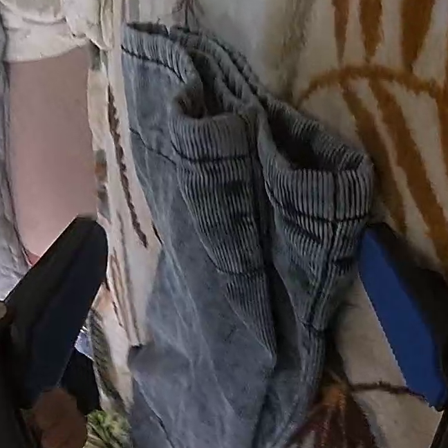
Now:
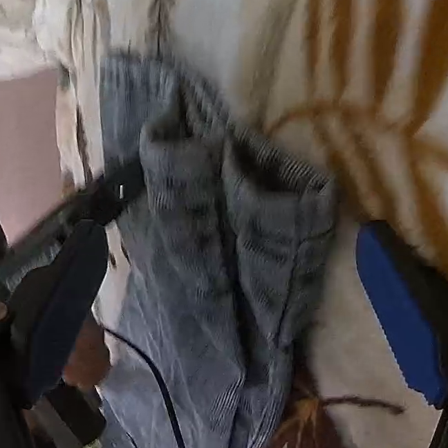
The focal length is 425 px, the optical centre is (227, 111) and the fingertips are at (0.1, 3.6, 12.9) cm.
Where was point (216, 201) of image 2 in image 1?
[251, 177]
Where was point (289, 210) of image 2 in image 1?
[325, 187]
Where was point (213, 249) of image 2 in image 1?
[247, 229]
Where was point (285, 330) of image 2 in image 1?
[318, 313]
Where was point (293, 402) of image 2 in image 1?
[322, 388]
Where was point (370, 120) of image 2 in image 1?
[402, 84]
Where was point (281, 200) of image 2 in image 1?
[316, 176]
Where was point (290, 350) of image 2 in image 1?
[323, 334]
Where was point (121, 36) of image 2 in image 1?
[150, 12]
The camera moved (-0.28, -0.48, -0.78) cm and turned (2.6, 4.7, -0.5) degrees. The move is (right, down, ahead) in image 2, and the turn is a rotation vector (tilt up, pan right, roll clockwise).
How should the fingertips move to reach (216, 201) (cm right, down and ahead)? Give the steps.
Match in image 1: (251, 177)
Lens distortion: small
Corrected for the turn = (251, 177) rotated by (-2.6, -4.7, 0.5) degrees = (215, 197)
Parallax in y = 197 - 201 = -4 px, too small to triangulate
Depth ≈ 16.2 cm
Right of the camera = (x - centre x) · depth / focal length = (216 - 227) · 16.2 / 425 = -0.4 cm
Down from the camera = (y - centre y) · depth / focal length = (201 - 111) · 16.2 / 425 = 3.4 cm
Offset = (right, down, depth) - fingertips = (-0.4, 3.4, 16.2) - (0.1, 3.6, 12.9) = (-0.5, -0.2, 3.3) cm
Between the fingers? no
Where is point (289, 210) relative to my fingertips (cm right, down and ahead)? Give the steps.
Match in image 1: (325, 187)
Lens distortion: small
Corrected for the turn = (325, 187) rotated by (-2.6, -4.7, 0.5) degrees = (289, 206)
Parallax in y = 206 - 210 = -4 px, too small to triangulate
Depth ≈ 12.9 cm
Right of the camera = (x - centre x) · depth / focal length = (289 - 227) · 12.9 / 425 = 1.9 cm
Down from the camera = (y - centre y) · depth / focal length = (210 - 111) · 12.9 / 425 = 3.0 cm
Offset = (right, down, depth) - fingertips = (1.9, 3.0, 12.9) - (0.1, 3.6, 12.9) = (1.8, -0.6, 0.0) cm
Between the fingers? yes
